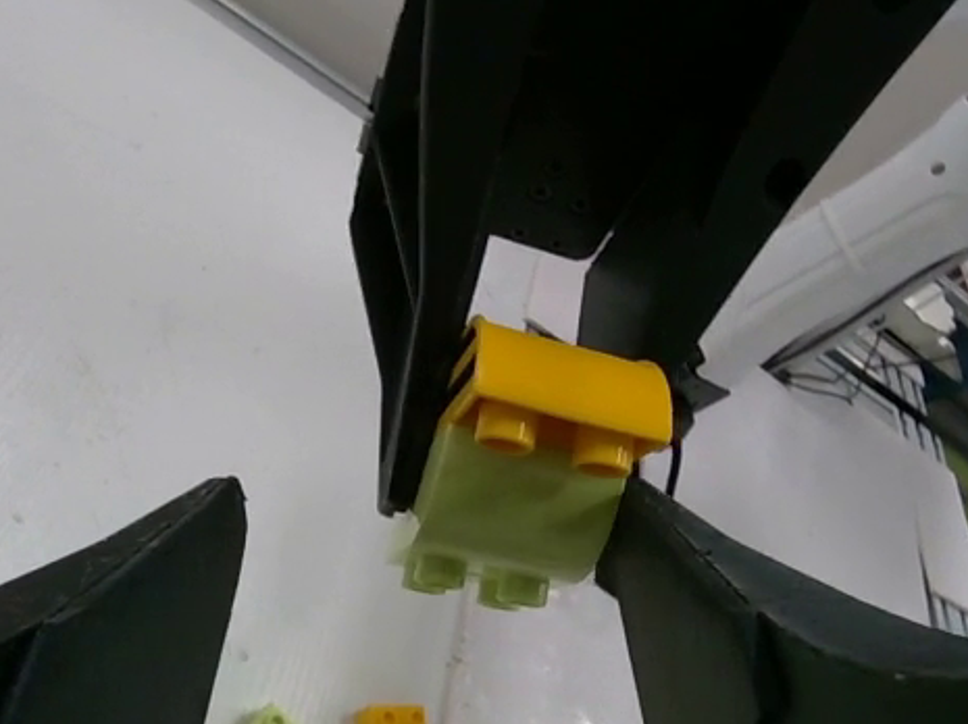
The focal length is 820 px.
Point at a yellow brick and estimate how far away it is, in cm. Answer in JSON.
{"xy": [565, 396], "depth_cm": 12.2}
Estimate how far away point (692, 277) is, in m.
0.146
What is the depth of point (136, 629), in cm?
10.3
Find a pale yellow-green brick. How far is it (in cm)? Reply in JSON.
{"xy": [504, 510], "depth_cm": 13.5}
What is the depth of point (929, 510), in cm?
88.3
